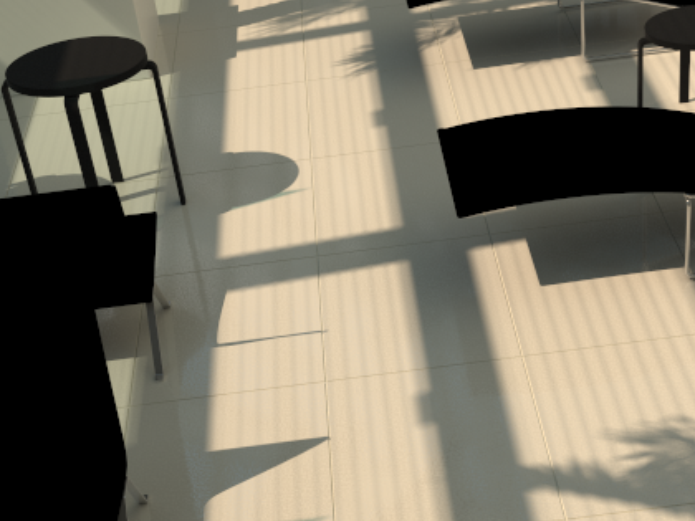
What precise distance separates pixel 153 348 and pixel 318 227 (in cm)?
137

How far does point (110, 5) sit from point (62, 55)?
1761 mm

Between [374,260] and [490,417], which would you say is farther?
[374,260]

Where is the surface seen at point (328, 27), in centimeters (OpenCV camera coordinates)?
(-11, -143, 987)

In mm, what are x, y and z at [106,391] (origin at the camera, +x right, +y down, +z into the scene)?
(-844, 454, 5141)

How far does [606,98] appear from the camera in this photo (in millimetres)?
8335

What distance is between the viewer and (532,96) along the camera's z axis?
846 centimetres

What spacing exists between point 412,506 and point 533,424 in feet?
2.18

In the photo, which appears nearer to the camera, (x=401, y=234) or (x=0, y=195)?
(x=401, y=234)

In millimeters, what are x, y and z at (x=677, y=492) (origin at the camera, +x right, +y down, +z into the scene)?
(1178, 804, 5081)

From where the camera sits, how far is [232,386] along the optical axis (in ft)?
20.0

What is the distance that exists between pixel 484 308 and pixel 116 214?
5.33ft

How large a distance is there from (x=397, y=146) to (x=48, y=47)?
184cm

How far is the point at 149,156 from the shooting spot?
837cm

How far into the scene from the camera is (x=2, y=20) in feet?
30.3

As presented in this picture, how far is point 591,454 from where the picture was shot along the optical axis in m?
5.35

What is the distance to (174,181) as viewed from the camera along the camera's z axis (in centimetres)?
803

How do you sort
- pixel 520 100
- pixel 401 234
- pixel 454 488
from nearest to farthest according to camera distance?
pixel 454 488, pixel 401 234, pixel 520 100

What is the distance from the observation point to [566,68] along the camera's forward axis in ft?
28.8

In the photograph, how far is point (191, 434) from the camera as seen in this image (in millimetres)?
5813

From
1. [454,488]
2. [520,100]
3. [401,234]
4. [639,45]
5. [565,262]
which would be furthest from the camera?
[520,100]

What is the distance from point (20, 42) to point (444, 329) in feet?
13.5
